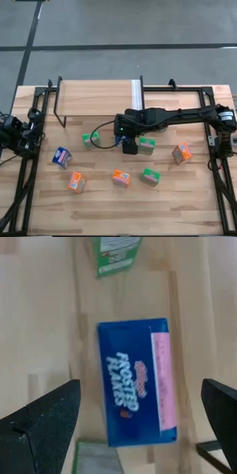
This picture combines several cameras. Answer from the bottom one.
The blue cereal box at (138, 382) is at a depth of 12 centimetres.
